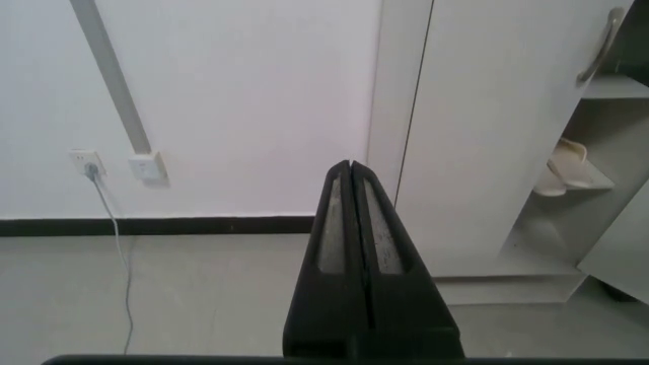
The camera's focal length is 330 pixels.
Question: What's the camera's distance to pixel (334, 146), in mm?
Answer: 764 millimeters

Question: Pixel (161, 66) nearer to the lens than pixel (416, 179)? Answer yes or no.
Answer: no

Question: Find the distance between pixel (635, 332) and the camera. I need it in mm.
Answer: 766 millimeters

